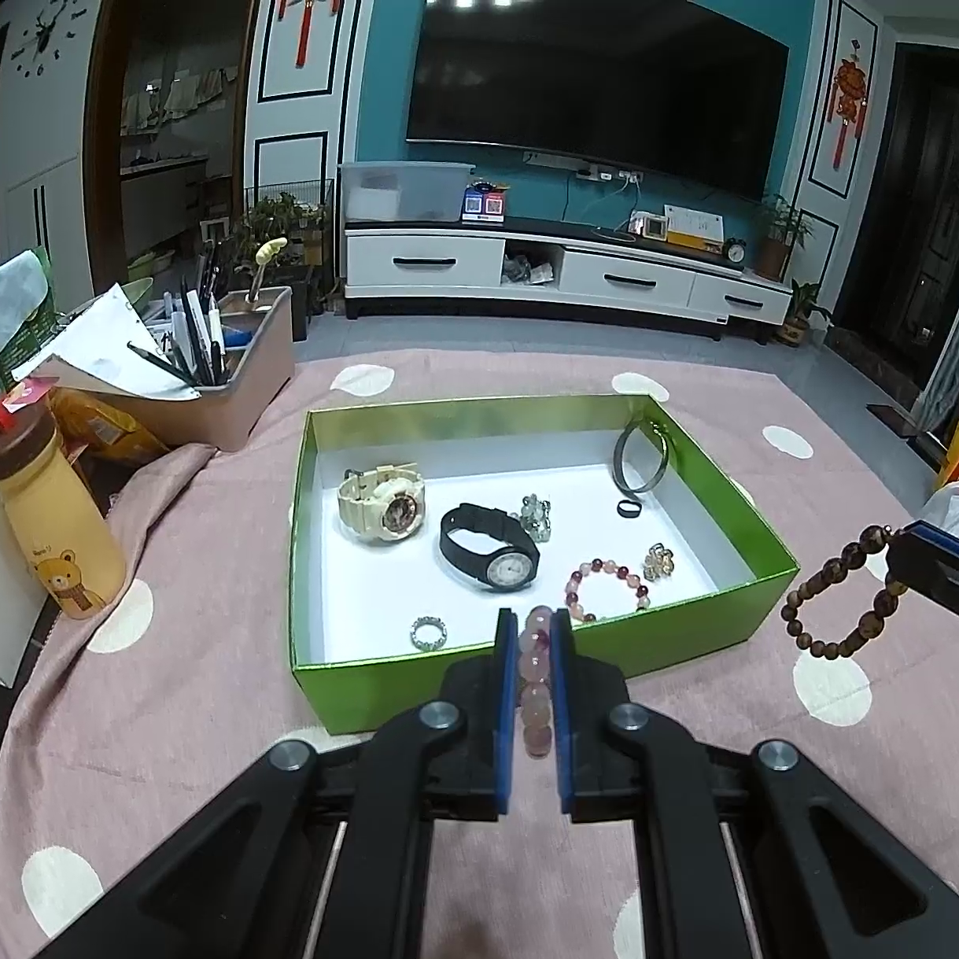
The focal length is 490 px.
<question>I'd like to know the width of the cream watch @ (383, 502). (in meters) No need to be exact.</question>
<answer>~0.06 meters</answer>
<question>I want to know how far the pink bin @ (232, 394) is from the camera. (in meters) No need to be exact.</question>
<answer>~0.35 meters</answer>
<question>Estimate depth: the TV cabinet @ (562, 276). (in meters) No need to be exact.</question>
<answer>~1.78 meters</answer>
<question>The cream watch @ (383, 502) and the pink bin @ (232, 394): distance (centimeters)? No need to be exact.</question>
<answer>~19 centimeters</answer>
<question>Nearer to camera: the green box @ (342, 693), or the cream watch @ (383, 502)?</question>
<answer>The green box</answer>
